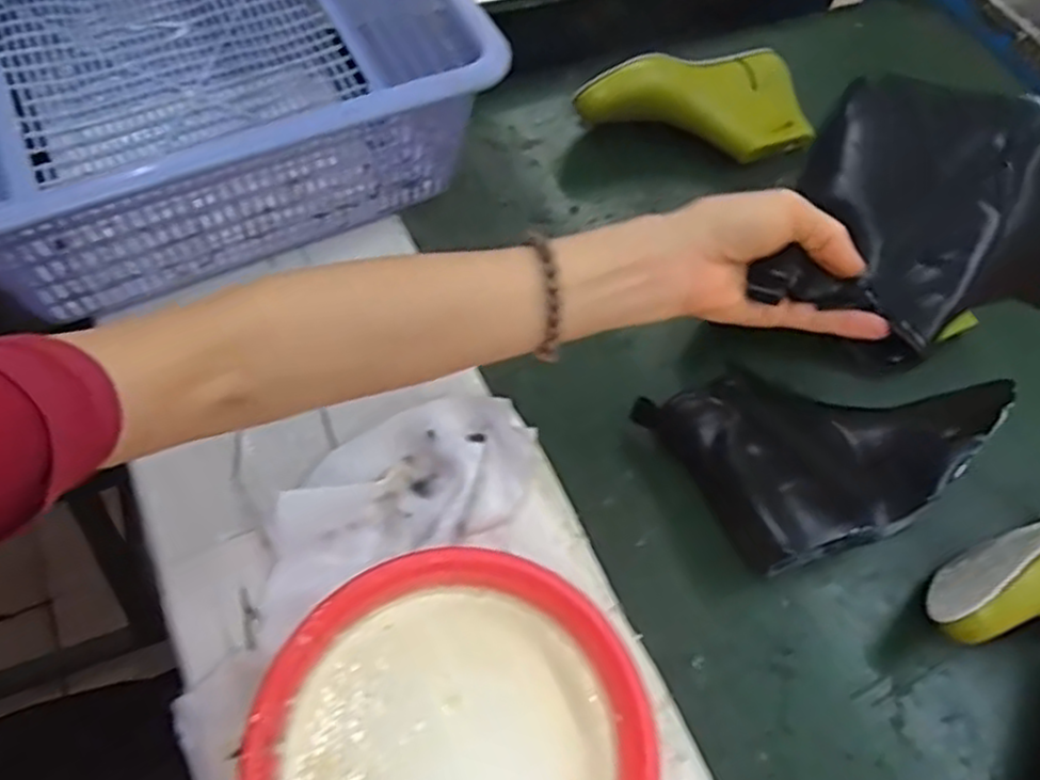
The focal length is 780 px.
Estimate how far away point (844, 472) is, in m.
0.531
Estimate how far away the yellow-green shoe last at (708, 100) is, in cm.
73.9
